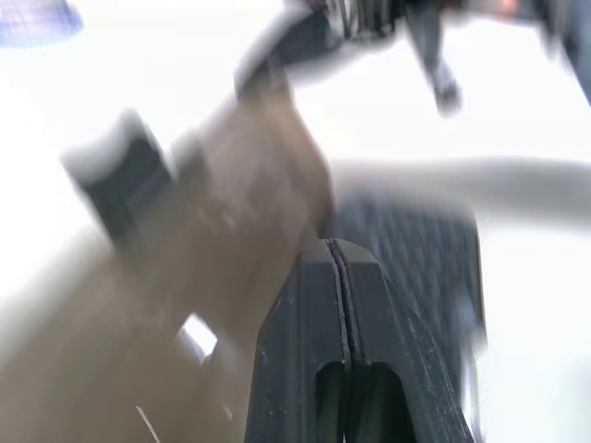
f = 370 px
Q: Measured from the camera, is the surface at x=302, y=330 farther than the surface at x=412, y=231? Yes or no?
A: No
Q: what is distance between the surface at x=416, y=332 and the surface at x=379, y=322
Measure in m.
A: 0.007
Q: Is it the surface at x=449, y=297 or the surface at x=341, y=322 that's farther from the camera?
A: surface at x=449, y=297
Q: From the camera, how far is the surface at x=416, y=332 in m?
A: 0.064
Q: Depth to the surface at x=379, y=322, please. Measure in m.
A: 0.063
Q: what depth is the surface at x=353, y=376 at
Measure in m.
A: 0.057
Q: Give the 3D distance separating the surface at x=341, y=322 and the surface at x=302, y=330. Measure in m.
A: 0.007
